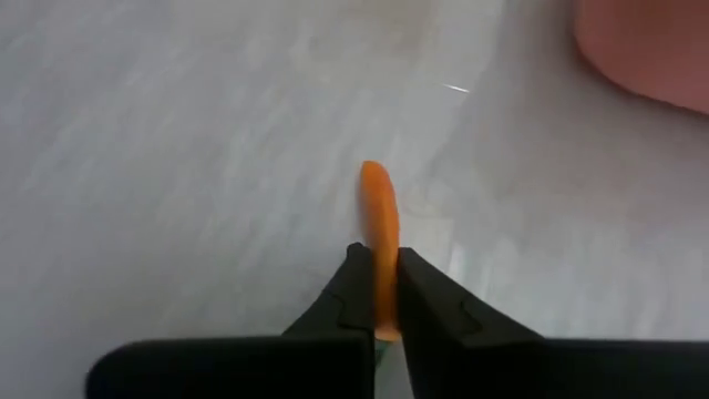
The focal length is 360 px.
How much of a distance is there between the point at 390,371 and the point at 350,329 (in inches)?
1.95

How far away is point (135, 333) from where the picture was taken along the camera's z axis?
0.10m

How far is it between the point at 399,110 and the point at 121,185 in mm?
98

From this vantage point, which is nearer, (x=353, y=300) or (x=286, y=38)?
(x=353, y=300)

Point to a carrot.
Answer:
(380, 238)

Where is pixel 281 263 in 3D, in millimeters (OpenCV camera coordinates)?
(-23, 19, 112)

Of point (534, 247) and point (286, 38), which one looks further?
point (286, 38)

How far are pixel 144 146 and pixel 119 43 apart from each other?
0.05 m

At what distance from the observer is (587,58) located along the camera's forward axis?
0.14m

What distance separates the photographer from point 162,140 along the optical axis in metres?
0.12

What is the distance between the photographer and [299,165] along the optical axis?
4.82 inches

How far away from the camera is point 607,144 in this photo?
0.13 metres

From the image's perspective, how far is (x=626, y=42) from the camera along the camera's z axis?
0.12m

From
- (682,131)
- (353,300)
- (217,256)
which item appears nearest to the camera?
(353,300)

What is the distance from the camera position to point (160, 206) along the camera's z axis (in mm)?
116

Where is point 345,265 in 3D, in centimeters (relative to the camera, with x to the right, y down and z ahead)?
(-0.3, 1.6, 9.1)

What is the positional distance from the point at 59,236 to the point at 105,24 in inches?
3.28

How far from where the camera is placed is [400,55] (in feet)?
0.46
